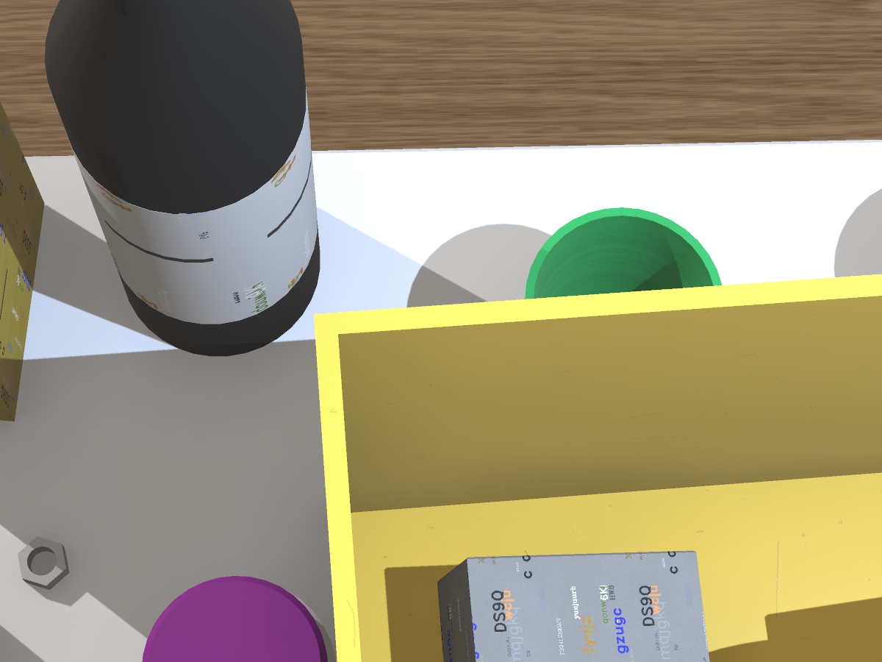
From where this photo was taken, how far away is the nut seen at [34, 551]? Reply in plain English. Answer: About 742 mm from the camera.
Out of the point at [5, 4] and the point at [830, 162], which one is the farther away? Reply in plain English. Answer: the point at [5, 4]
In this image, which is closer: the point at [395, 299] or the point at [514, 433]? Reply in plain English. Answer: The point at [514, 433] is the nearer one.
